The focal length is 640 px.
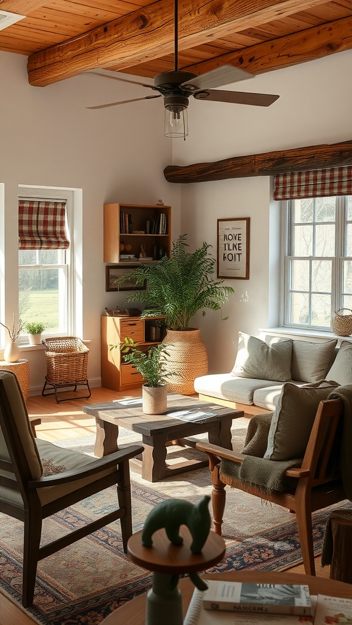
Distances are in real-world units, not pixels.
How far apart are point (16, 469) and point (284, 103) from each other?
16.7ft

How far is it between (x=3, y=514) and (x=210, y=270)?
4.18 meters

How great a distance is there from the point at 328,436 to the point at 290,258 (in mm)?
4121

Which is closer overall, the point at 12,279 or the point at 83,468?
the point at 83,468

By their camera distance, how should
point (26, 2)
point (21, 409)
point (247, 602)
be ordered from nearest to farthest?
1. point (247, 602)
2. point (21, 409)
3. point (26, 2)

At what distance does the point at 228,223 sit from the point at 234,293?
0.81m

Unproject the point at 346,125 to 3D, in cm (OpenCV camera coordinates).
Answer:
(160, -176, 598)

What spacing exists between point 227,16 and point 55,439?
3.52 meters

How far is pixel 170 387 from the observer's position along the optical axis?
274 inches

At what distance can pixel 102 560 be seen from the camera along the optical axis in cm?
319

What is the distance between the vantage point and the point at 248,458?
3.17 metres

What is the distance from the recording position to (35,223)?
22.8 ft

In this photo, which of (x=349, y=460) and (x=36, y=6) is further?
(x=36, y=6)

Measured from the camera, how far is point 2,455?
9.27 feet

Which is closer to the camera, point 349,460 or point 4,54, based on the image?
point 349,460

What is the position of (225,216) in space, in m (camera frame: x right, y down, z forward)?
(0.58, -1.11, 7.36)

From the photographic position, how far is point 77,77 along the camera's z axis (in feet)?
22.6

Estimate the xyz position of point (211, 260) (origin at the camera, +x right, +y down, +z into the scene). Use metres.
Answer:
(0.42, -0.61, 7.52)

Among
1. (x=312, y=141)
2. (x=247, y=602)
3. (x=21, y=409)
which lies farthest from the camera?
(x=312, y=141)

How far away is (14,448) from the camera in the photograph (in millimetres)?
2662

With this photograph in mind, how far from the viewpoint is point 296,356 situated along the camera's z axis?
594 cm

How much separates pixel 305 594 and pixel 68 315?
5.78 meters

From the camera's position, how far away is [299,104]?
21.0ft
